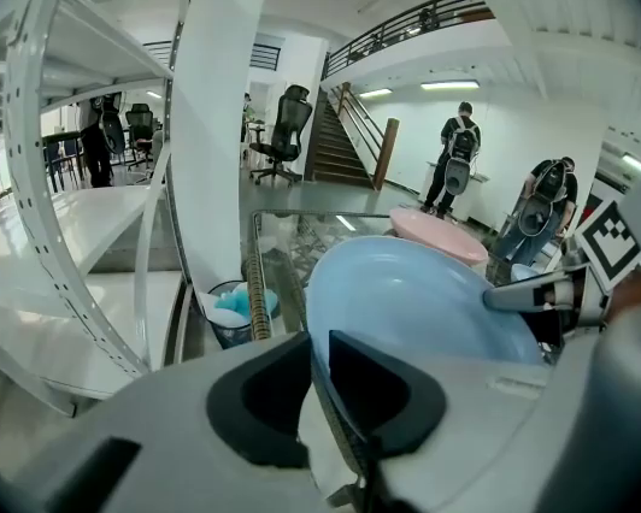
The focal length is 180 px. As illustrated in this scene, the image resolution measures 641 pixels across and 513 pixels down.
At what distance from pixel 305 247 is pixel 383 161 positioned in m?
3.131

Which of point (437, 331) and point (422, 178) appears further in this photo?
point (422, 178)

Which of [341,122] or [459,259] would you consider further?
[341,122]

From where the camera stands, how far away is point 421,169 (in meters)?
3.365

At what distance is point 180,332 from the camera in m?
0.590

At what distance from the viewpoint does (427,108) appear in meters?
2.826

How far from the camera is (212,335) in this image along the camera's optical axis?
2.231 ft

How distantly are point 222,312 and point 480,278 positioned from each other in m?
0.627

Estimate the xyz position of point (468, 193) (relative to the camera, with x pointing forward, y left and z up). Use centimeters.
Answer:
(221.7, -226.5, 92.9)

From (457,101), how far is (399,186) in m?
2.243

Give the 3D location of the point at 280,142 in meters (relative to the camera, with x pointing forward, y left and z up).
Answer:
(1.744, 0.445, 1.258)

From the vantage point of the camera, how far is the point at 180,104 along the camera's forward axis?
0.317m

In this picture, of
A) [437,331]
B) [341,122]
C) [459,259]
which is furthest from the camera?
[341,122]

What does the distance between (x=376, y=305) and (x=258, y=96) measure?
6.508 metres

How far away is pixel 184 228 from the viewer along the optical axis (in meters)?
0.529

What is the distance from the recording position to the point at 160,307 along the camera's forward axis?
57.1 centimetres

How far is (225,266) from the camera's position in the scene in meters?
0.700
